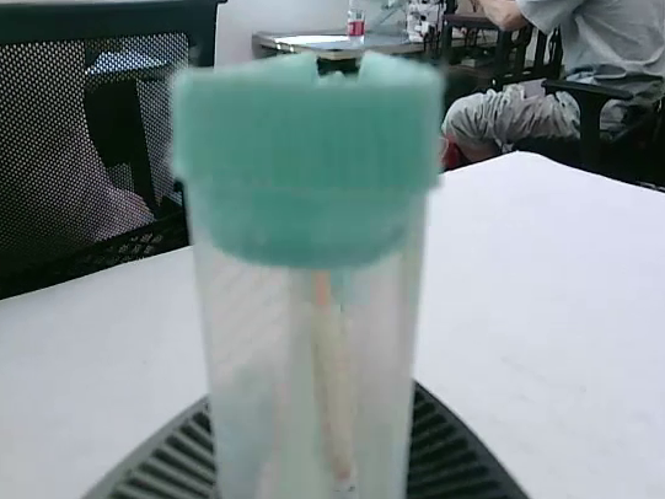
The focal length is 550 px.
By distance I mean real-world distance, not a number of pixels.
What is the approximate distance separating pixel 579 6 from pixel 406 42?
77.6 centimetres

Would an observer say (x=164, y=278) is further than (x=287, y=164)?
Yes

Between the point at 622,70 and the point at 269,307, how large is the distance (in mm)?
1987

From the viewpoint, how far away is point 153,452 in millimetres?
93

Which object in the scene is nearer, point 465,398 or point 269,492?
point 269,492

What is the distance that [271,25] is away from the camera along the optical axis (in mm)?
2437

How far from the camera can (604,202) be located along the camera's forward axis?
0.585 metres

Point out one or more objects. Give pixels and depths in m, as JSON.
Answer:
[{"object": "pouch", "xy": [305, 279], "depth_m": 0.068}]

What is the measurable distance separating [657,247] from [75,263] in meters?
0.639

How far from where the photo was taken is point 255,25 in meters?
2.395

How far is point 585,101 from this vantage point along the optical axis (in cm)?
176.7

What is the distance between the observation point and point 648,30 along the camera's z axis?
170.0 centimetres

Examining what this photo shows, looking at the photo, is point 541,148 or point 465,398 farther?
point 541,148

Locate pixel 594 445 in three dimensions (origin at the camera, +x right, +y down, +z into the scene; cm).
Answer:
(13.8, 10.3, 29.6)

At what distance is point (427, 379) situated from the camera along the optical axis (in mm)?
344

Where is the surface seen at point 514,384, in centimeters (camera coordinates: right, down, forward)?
(11.0, 8.2, 33.9)

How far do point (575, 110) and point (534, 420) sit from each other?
5.768 ft

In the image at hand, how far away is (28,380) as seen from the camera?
353mm
